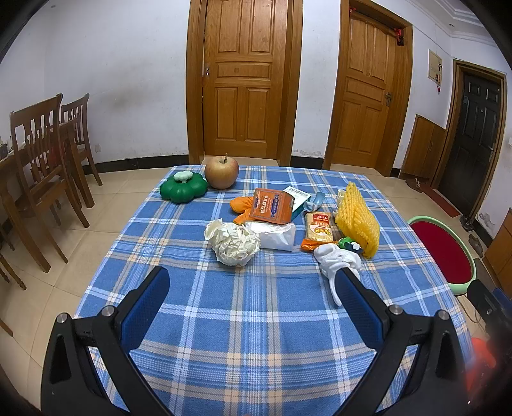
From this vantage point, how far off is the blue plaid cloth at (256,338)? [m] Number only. 0.164
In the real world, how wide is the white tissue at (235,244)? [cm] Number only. 6.8
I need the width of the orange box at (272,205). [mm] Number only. 57
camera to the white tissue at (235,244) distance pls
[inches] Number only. 8.6
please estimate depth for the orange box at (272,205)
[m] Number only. 0.268
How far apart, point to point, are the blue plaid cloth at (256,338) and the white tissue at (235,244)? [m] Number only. 0.105
